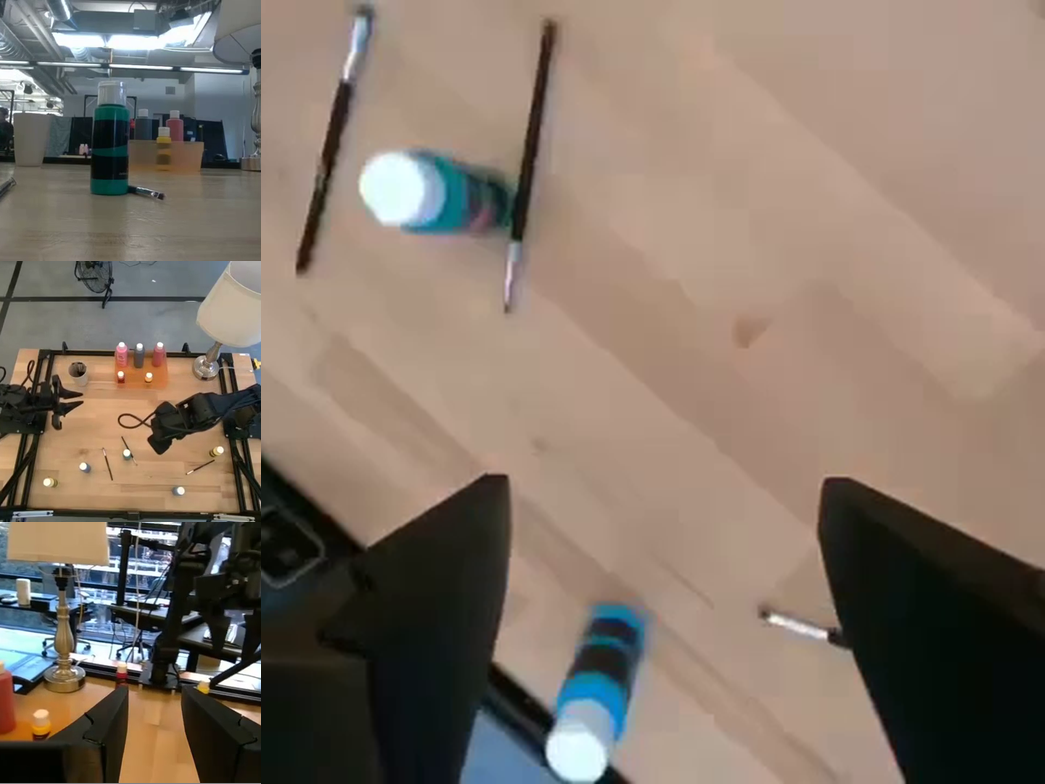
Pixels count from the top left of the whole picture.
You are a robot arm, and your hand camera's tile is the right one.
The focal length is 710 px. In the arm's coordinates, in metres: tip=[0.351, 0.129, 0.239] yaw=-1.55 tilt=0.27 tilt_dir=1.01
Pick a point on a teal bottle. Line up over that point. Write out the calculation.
Teal bottle: pixel (425, 193)
Spot straight below the gripper: (744, 322)
Error right in the image: about -0.115 m
Error up in the image: about 0.056 m
Image right, in the arm's axes = (cos(yaw), sin(yaw)) = (cos(-1.55), sin(-1.55)) = (0.021, -1.000)
Image up, in the arm's axes = (-sin(yaw), cos(yaw)) = (1.000, 0.021)
Move = error right * image right + error up * image up = -0.115 * (0.021, -1.000) + 0.056 * (1.000, 0.021) = (0.054, 0.116) m
New position = tip + move = (0.351, 0.129) + (0.054, 0.116) = (0.405, 0.245) m
Distance to move = sqrt(0.054^2 + 0.116^2) = 0.128 m
Lined up before moving (within 0.02 m)? 0.128 >= 0.02, so no
